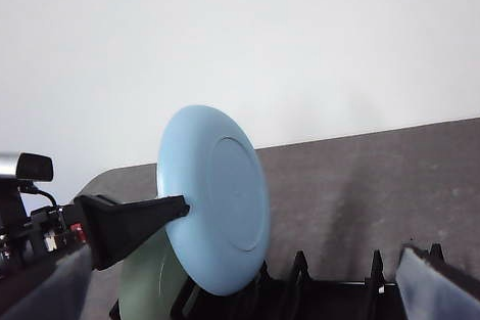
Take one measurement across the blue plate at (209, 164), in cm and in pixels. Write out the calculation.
Real size ≈ 18.4 cm
Edge pixels: (194, 105), (234, 291)
Apparent size = √((234 - 194)² + (291 - 105)²) = 190 px
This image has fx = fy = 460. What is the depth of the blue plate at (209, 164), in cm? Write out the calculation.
Depth = focal length × real size / apparent size = 460 × 18.4 / 190 = 44.5 cm
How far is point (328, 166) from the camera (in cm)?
83.7
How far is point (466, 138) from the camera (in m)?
0.76
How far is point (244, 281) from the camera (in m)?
0.46
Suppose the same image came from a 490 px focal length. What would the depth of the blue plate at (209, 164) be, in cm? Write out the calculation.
Depth = focal length × real size / apparent size = 490 × 18.4 / 190 = 47.5 cm
